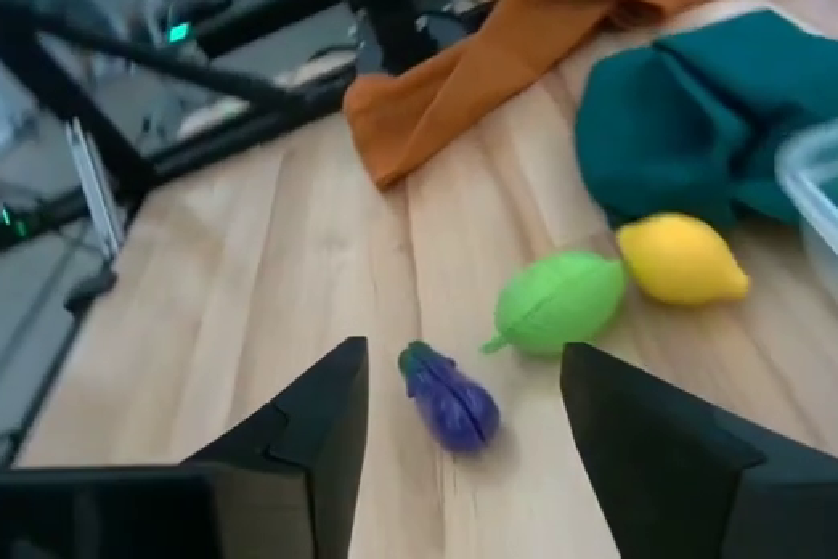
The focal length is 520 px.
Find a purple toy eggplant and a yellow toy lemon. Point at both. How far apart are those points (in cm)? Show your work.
Purple toy eggplant: at (458, 408), depth ≈ 24.6 cm
Yellow toy lemon: at (679, 261), depth ≈ 25.0 cm
Offset across the image ≈ 12.8 cm
Depth offset = 25.0 − 24.6 = 0.4 cm
Distance = √(offset across the image² + depth offset²) = √(12.8² + 0.4²) = 12.8 cm
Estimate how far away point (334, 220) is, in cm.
44.4
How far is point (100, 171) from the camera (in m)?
0.58
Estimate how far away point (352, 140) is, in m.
0.53
